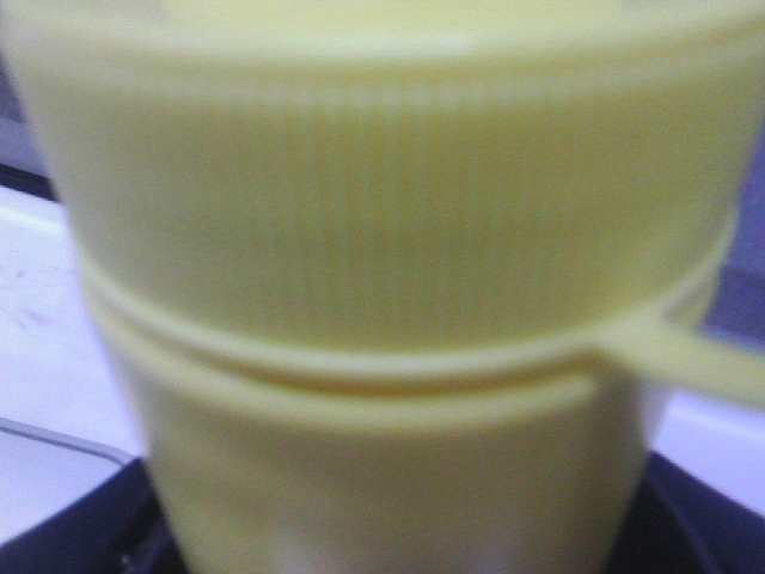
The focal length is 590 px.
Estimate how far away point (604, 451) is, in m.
0.07
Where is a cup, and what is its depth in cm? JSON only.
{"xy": [402, 245], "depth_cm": 6.8}
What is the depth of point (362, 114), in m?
0.07
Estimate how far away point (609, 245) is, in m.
0.09
